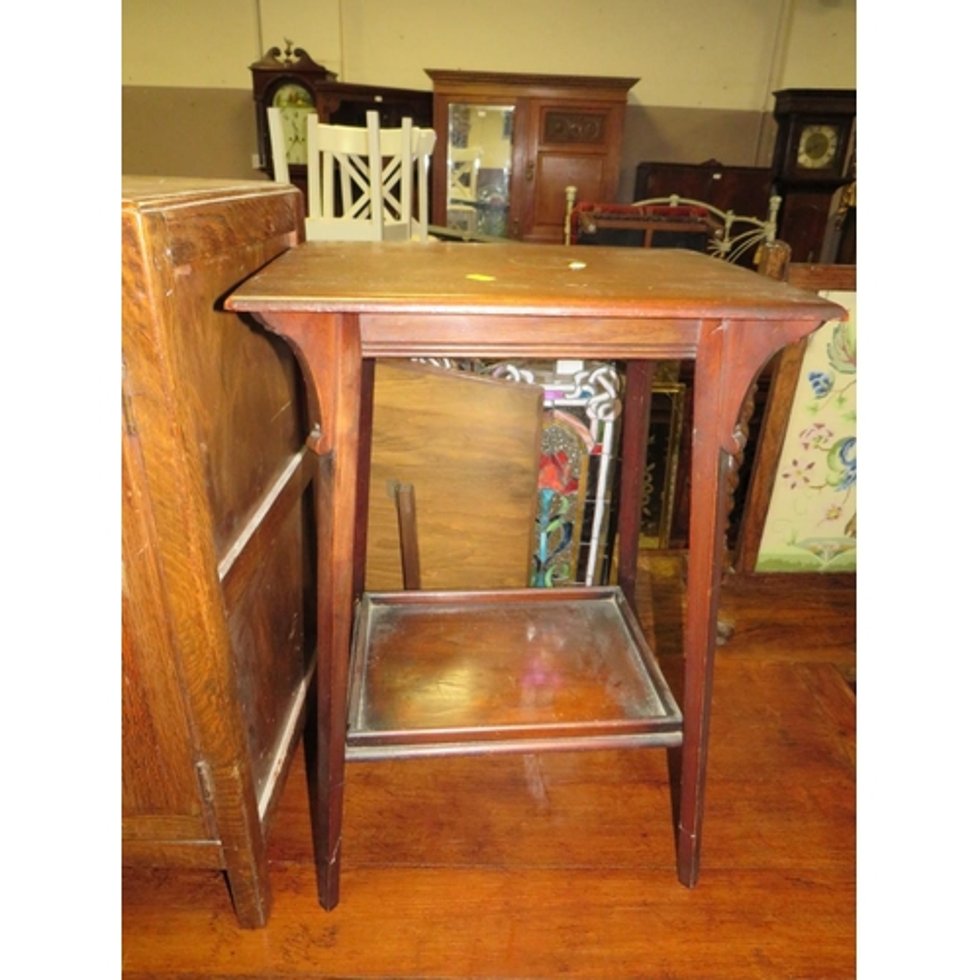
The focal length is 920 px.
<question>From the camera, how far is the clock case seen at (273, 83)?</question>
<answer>3809 mm</answer>
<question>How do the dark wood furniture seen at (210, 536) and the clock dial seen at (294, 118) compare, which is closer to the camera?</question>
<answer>the dark wood furniture</answer>
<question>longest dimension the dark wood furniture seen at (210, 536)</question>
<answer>749 mm</answer>
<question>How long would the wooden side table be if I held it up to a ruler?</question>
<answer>681 mm</answer>
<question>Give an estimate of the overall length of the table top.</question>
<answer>597 mm</answer>
